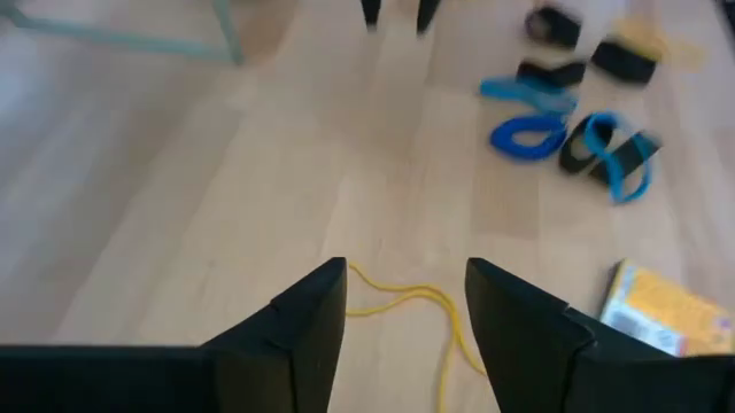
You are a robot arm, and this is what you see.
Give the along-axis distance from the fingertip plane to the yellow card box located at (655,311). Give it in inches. 3.4
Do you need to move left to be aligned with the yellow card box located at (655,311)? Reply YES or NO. NO.
